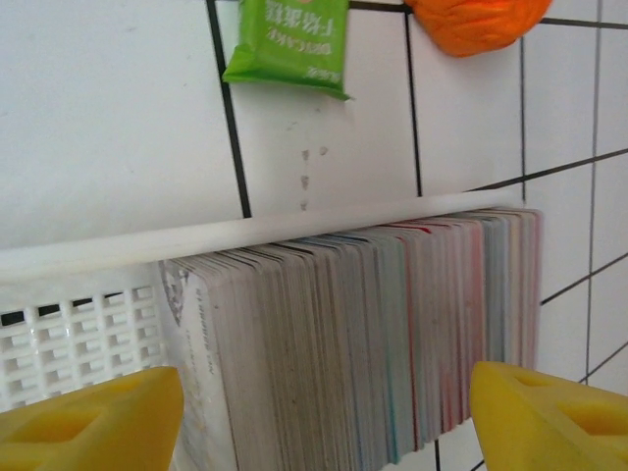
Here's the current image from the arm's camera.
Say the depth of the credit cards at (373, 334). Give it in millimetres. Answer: ~127 mm
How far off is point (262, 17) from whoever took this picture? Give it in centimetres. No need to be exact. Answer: ~14 cm
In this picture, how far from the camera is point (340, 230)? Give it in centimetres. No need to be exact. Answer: ~14 cm
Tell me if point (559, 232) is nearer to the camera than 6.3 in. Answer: no
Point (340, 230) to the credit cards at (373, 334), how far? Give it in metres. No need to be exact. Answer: ~0.04 m
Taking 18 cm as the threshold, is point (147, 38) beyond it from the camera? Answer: no
